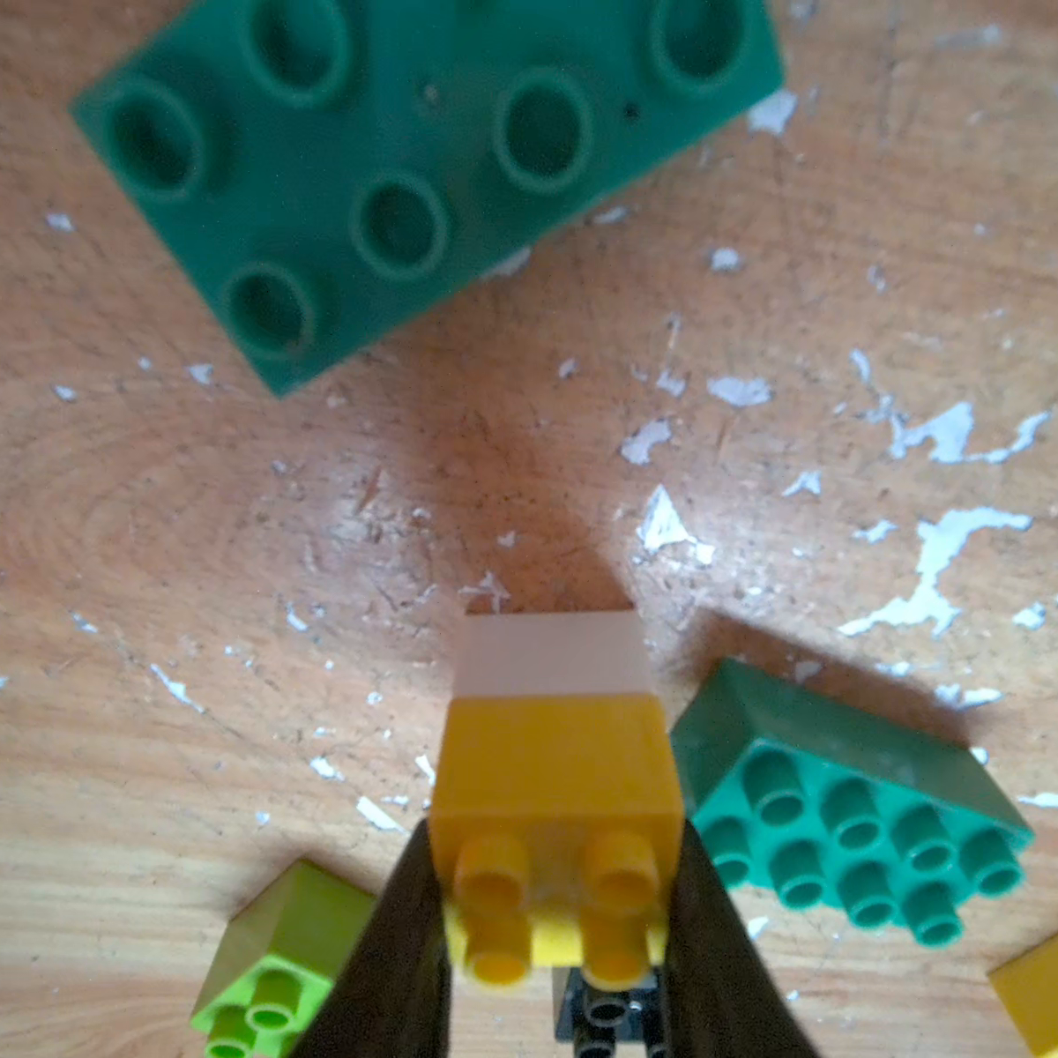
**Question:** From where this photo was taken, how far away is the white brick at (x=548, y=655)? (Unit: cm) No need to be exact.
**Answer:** It's 10cm away.

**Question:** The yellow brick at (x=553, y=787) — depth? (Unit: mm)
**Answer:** 77mm or so.

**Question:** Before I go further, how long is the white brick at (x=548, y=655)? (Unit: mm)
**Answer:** It's about 31mm long.

